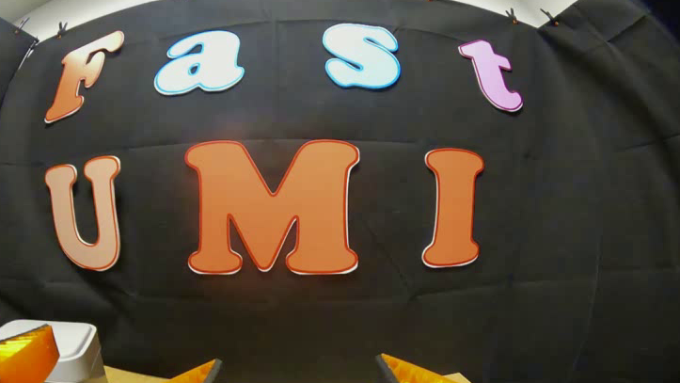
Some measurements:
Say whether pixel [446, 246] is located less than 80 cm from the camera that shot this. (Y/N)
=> Y
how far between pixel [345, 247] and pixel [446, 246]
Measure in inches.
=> About 9.3 in.
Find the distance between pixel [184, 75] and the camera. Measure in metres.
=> The camera is 0.620 m from pixel [184, 75].
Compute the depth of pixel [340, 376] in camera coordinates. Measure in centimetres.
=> It's roughly 61.6 cm from the lens.
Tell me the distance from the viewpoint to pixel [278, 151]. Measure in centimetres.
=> Somewhere near 61.5 cm.
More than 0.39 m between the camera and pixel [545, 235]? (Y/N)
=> Y
